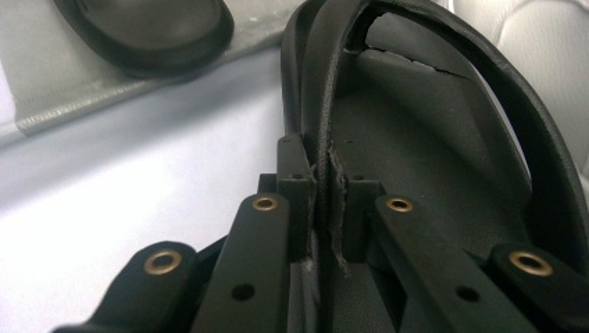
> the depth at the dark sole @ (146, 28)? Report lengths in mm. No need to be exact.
roughly 179 millimetres
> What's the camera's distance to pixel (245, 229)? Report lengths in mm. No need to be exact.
roughly 68 millimetres
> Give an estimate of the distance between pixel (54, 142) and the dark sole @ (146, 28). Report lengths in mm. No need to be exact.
roughly 85 millimetres
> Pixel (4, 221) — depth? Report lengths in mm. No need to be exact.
roughly 149 millimetres
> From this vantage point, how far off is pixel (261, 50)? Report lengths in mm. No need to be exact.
roughly 227 millimetres
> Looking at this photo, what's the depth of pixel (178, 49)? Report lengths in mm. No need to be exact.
roughly 172 millimetres
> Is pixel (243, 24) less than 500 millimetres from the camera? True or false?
true
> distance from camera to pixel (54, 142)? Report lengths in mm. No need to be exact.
roughly 174 millimetres
